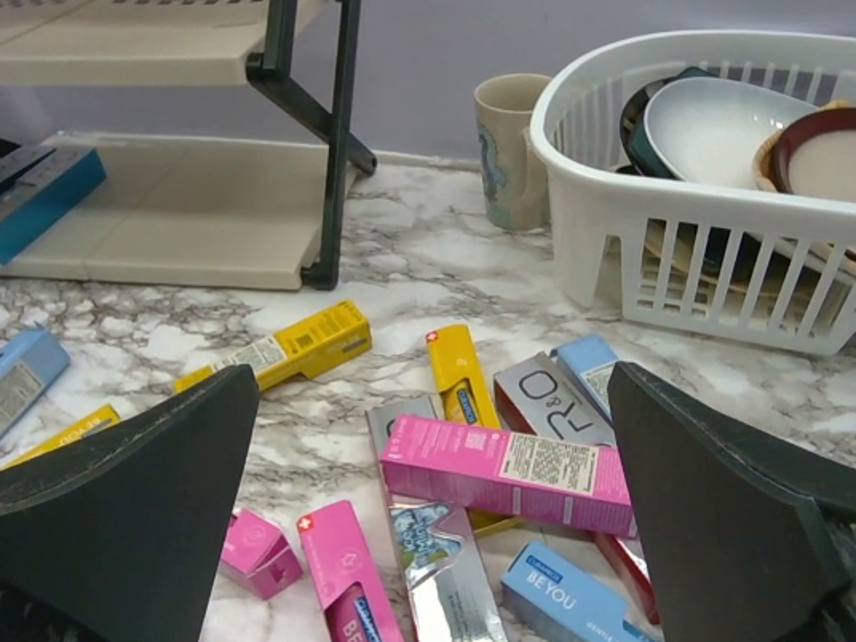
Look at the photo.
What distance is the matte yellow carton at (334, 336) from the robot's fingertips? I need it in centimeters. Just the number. 38.2
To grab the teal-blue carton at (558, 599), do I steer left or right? right
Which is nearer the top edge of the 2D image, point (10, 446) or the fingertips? the fingertips
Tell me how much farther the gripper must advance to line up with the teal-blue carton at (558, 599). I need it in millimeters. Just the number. 13
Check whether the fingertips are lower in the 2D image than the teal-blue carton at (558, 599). no
